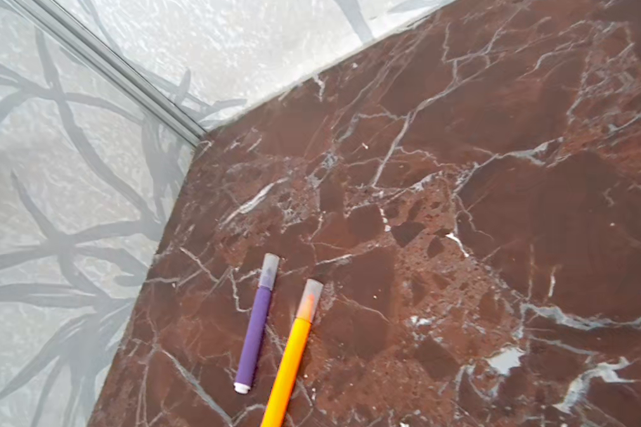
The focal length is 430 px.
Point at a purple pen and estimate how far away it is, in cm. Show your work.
Position in the image: (253, 337)
Opposite edges: (240, 393), (273, 254)
Size in the image = √((273 − 240)² + (393 − 254)²) = 143 px
Actual size ≈ 13.6 cm
Distance from the camera = focal length × actual size ÷ size in the image = 430 × 13.6 ÷ 143 = 40.9 cm
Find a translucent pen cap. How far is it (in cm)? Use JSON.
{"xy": [312, 289], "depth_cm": 39.6}
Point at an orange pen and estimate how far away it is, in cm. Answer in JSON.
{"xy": [279, 398], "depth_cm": 36.3}
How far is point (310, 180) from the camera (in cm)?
49.2
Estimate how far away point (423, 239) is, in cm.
34.9
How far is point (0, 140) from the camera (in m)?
0.615
